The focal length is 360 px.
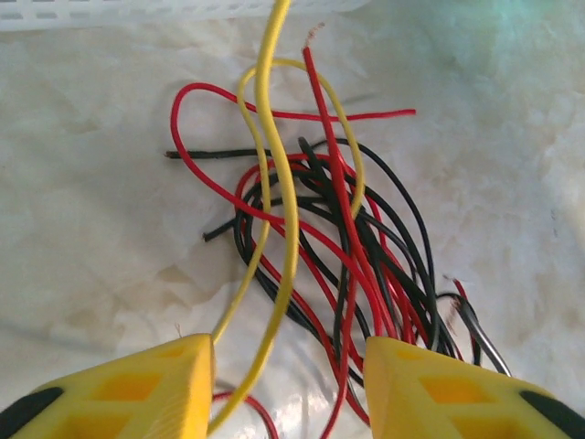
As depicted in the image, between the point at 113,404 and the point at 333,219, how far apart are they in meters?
0.124

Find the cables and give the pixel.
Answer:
[356, 248]

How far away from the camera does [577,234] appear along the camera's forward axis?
0.288m

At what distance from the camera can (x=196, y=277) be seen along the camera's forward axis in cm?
15.7

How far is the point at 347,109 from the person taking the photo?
205mm

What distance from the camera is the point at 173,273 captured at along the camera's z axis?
153mm

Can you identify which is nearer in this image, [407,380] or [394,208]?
[407,380]

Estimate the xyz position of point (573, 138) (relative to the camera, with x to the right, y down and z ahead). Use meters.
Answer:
(0.247, -0.072, 0.306)

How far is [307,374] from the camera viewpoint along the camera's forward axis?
0.172 meters

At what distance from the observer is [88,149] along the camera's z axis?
0.477 feet

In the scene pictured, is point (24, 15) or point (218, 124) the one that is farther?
point (218, 124)

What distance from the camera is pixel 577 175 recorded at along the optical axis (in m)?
0.301

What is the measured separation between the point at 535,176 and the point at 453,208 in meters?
0.098

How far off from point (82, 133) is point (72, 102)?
0.013 metres

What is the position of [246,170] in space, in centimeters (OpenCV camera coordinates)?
(-1.9, -2.5, 17.3)

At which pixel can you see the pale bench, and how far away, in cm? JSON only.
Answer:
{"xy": [81, 229], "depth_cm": 14.0}

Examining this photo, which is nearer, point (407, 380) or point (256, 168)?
point (407, 380)

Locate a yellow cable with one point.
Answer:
(289, 193)

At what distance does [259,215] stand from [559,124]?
0.965 feet

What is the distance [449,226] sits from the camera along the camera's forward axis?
227 mm
